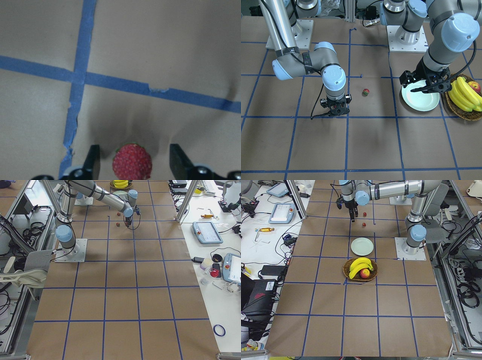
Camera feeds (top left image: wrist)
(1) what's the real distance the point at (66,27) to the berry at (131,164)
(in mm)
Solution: about 109 mm
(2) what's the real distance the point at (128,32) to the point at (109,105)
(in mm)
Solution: about 58 mm
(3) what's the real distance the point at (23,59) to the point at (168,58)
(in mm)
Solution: about 107 mm
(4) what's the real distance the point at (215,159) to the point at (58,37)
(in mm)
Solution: about 165 mm
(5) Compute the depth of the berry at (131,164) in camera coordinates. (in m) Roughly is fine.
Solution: about 0.13 m
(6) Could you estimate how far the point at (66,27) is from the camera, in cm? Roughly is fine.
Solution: about 12 cm
